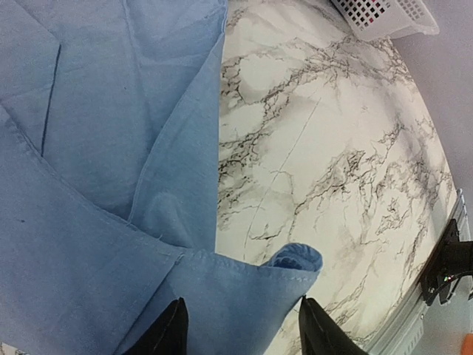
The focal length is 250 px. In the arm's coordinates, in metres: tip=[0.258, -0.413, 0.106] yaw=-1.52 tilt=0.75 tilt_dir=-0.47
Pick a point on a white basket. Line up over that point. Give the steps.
White basket: pixel (373, 18)
Where the gripper would land: (193, 277)
Gap right in the image ≈ 0.236 m
Gap up in the image ≈ 0.326 m
Image right, in the arm's axes = (cos(yaw), sin(yaw)) = (cos(-1.52), sin(-1.52)) = (0.051, -0.999)
Image up, in the arm's axes = (-sin(yaw), cos(yaw)) = (0.999, 0.051)
Move = gap right · image right + gap up · image up = 0.236 · (0.051, -0.999) + 0.326 · (0.999, 0.051) = (0.338, -0.219) m
New position = tip + move = (0.258, -0.413) + (0.338, -0.219) = (0.596, -0.632) m
Length of the move = √(0.338² + (-0.219)²) = 0.403 m
Lined up before the move (within 0.02 m)? 0.403 ≥ 0.02, so no
